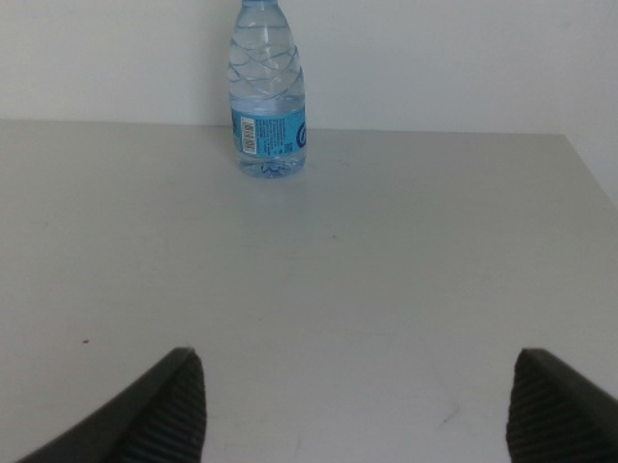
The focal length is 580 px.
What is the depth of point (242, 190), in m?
0.526
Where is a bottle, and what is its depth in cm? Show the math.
Location: (265, 72)
Edges: (229, 91), (302, 85)
Span in pixels = √((302 - 229)² + (91 - 85)²) = 73 px
Physical span ≈ 6.4 cm
Depth = focal length × physical span / span in pixels = 580 × 6.4 / 73 = 50.8 cm
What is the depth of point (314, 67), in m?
0.607
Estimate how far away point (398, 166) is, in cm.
57.2
